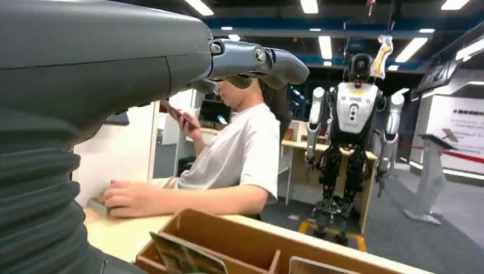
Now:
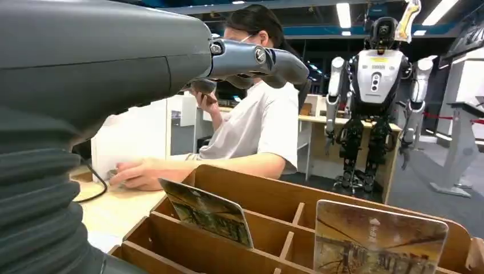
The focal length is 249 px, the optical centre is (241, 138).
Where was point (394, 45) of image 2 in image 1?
[370, 80]
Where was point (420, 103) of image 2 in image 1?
[393, 134]
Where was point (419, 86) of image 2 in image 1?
[392, 119]
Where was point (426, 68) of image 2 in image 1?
[398, 103]
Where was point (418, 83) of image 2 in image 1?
[391, 115]
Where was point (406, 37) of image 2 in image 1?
[380, 74]
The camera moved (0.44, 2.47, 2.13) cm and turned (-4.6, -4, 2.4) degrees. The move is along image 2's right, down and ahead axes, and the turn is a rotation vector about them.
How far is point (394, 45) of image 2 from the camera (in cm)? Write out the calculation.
Match in image 1: (370, 80)
Lens distortion: small
With the camera's turn undone = (370, 80) rotated by (4.6, 4, -2.4) degrees = (393, 50)
Shift in y = 50 - 45 = 5 px, too small to triangulate
Depth: about 177.9 cm
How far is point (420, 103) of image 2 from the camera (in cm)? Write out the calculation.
Match in image 1: (393, 134)
Lens distortion: small
With the camera's turn undone = (393, 134) rotated by (4.6, 4, -2.4) degrees = (418, 106)
Shift in y = 106 - 103 = 3 px, too small to triangulate
Depth: about 168.8 cm
